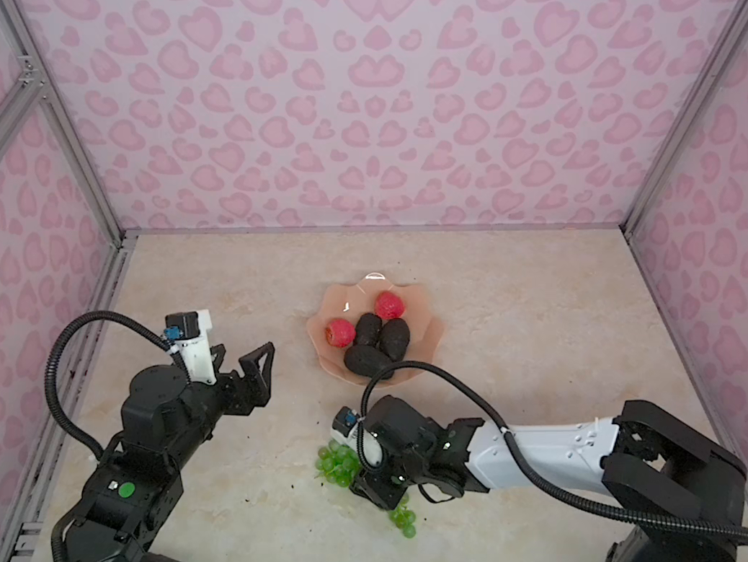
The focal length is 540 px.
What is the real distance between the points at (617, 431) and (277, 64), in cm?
79.9
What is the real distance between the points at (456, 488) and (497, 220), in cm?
76.8
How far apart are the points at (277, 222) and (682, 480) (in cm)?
95.3
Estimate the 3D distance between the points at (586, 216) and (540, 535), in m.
0.74
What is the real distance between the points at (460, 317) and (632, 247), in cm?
50.0
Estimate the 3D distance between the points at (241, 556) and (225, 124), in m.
0.77
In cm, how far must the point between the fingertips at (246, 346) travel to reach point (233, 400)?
10.6
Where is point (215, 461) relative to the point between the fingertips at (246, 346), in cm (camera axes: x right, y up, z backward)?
-7.8, -20.8, -13.8
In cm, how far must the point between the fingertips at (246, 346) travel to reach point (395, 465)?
26.4
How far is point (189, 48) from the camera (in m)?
0.95
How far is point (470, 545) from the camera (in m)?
0.81
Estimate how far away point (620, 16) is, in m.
0.91
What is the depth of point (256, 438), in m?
0.92
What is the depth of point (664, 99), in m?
1.02
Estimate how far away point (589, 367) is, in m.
1.00
